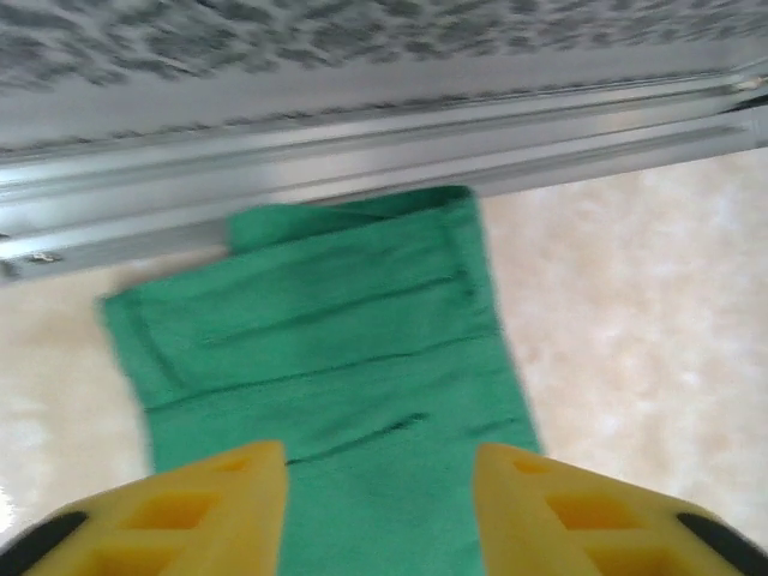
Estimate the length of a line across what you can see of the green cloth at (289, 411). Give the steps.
Real size ≈ 19.4 cm
Opposite edges: (153, 447), (507, 356)
Apparent size = √((507 − 153)² + (447 − 356)²) = 366 px
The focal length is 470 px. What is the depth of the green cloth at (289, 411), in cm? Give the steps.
Distance = focal length × real size / apparent size = 470 × 19.4 / 366 = 24.9 cm
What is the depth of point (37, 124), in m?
0.20
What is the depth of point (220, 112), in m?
0.24
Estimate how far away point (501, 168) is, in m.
0.32
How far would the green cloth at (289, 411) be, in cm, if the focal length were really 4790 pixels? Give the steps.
Distance = focal length × real size / apparent size = 4790 × 19.4 / 366 = 253.9 cm
